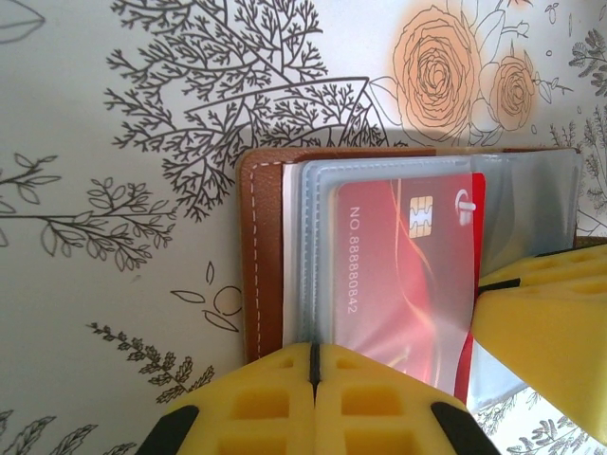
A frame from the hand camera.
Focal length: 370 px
<question>what is distance between the red card at (409, 275) and the spot at pixel (393, 16)
In cm, please. Just the number.</question>
<answer>7.1</answer>
<question>I'd like the distance from the camera to the red card at (409, 275). In cm, please. Just the number.</question>
<answer>9.9</answer>
<question>How far does the camera sit from the spot at pixel (234, 239), in cm? Just the number.</question>
<answer>8.5</answer>
<question>Which lies at a shorter distance from the camera: the spot at pixel (40, 287) or the spot at pixel (393, 16)?</question>
<answer>spot at pixel (40, 287)</answer>
<question>Measure how far the spot at pixel (157, 356) and the spot at pixel (234, 239) are from each other. In cm, please. Just the number.</question>
<answer>3.0</answer>
<question>What's the distance from my viewpoint to the spot at pixel (61, 238), in cm? Just the number.</question>
<answer>6.7</answer>
<question>The spot at pixel (202, 310) closer than the spot at pixel (574, 256)?</question>
<answer>yes</answer>
